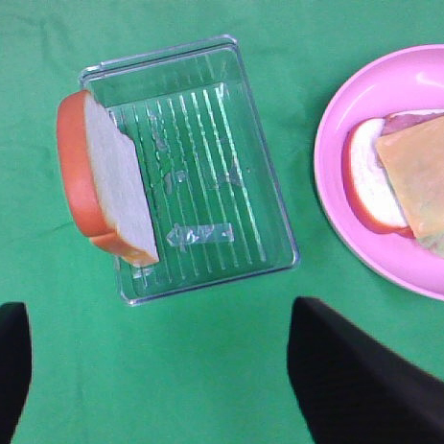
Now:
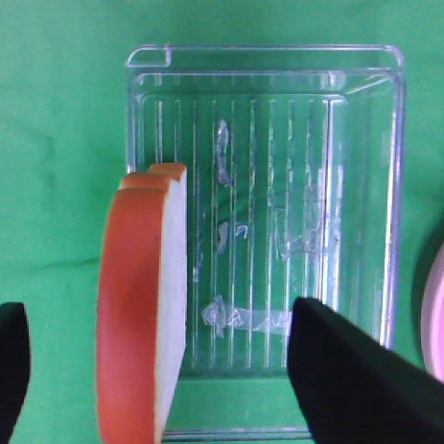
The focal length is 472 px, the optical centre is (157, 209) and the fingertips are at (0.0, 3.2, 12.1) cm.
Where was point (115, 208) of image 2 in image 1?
[59, 111]
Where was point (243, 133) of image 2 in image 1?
[168, 117]
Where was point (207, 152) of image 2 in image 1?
[146, 132]
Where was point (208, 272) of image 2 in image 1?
[165, 210]
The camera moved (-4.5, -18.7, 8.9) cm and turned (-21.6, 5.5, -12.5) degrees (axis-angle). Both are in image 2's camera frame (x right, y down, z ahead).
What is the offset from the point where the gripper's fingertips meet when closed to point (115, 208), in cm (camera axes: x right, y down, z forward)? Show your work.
In image 1: (59, 111)
Lens distortion: small
With the camera's turn undone = (59, 111) rotated by (21.6, -5.5, 12.5) degrees = (39, -136)
Parallax in y = -136 - 208 = -344 px
Pixels from centre = -136 - 209 = -345 px
Depth = (focal length * move down - pixels from centre * move ahead) / parallax = (472 * (-18.7) - (-345) * 8.9) / (-344) = (-8826.4 - (-3070.5)) / (-344) = -5755.9 / (-344) = 16.7 cm
Right of the camera = (x - centre x) * depth / focal length = (115 - 157) * 16.7 / 472 = -1.5 cm
Down from the camera = (y - centre y) * depth / focal length = (208 - 209) * 16.7 / 472 = 0.0 cm
From the fingertips = (right, down, depth) - fingertips = (-1.5, 0.0, 16.7) - (0.0, 3.2, 12.1) = (-1.5, -3.2, 4.6) cm
Between the fingers? no
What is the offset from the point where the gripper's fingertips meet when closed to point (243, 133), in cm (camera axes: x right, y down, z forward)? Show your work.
In image 1: (168, 117)
Lens distortion: small
With the camera's turn undone = (168, 117) rotated by (21.6, -5.5, 12.5) degrees = (165, -91)
Parallax in y = -91 - 133 = -224 px
Pixels from centre = -91 - 209 = -300 px
Depth = (focal length * move down - pixels from centre * move ahead) / parallax = (472 * (-18.7) - (-300) * 8.9) / (-224) = (-8826.4 - (-2670)) / (-224) = -6156.4 / (-224) = 27.5 cm
Right of the camera = (x - centre x) * depth / focal length = (243 - 157) * 27.5 / 472 = 5.0 cm
Down from the camera = (y - centre y) * depth / focal length = (133 - 209) * 27.5 / 472 = -4.4 cm
From the fingertips = (right, down, depth) - fingertips = (5.0, -4.4, 27.5) - (0.0, 3.2, 12.1) = (5.0, -7.6, 15.4) cm
Between the fingers? no
